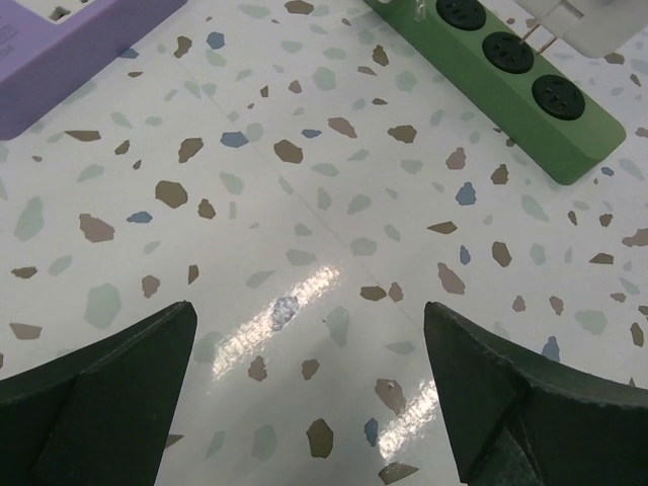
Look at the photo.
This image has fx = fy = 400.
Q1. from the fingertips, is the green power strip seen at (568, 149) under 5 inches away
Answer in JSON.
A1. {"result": false}

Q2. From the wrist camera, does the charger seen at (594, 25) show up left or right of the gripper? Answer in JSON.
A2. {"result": "right"}

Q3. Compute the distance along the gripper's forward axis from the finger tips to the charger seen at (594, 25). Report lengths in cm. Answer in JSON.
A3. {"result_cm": 14.4}

